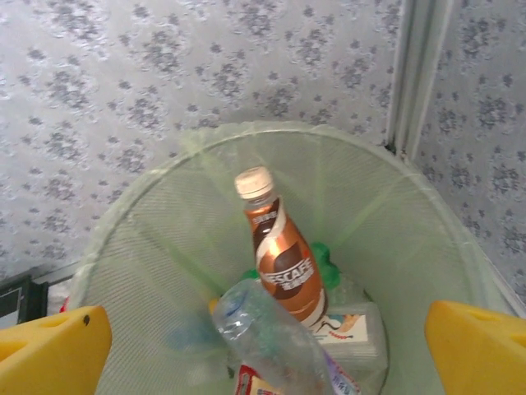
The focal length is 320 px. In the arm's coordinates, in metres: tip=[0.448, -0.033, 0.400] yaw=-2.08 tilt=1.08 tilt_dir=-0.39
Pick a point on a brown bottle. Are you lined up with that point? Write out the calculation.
Brown bottle: at (283, 263)
Spot straight below the gripper: (328, 388)
Offset right in the picture ≈ -0.024 m
Offset up in the picture ≈ 0.096 m
Picture right, in the arm's axes = (cos(yaw), sin(yaw)) = (cos(-2.08), sin(-2.08)) = (-0.487, -0.873)
Picture up, in the arm's axes = (-sin(yaw), cos(yaw)) = (0.873, -0.487)
Move = offset right * picture right + offset up * picture up = -0.024 * (-0.487, -0.873) + 0.096 * (0.873, -0.487) = (0.095, -0.026) m
Target = tip + move = (0.448, -0.033) + (0.095, -0.026) = (0.543, -0.059) m
Distance to move = sqrt(0.095^2 + (-0.026)^2) = 0.098 m
Lined up (within 0.02 m)? 0.098 >= 0.02, so no
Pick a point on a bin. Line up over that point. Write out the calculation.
Bin: at (156, 247)
Spot straight below the gripper: (328, 388)
Offset right in the picture ≈ -0.135 m
Offset up in the picture ≈ 0.110 m
Picture right, in the arm's axes = (cos(yaw), sin(yaw)) = (cos(-2.08), sin(-2.08)) = (-0.487, -0.873)
Picture up, in the arm's axes = (-sin(yaw), cos(yaw)) = (0.873, -0.487)
Move = offset right * picture right + offset up * picture up = -0.135 * (-0.487, -0.873) + 0.110 * (0.873, -0.487) = (0.162, 0.064) m
Target = tip + move = (0.448, -0.033) + (0.162, 0.064) = (0.610, 0.031) m
Distance to move = sqrt(0.162^2 + 0.064^2) = 0.174 m
Already lined up (within 0.02 m)? 0.174 >= 0.02, so no
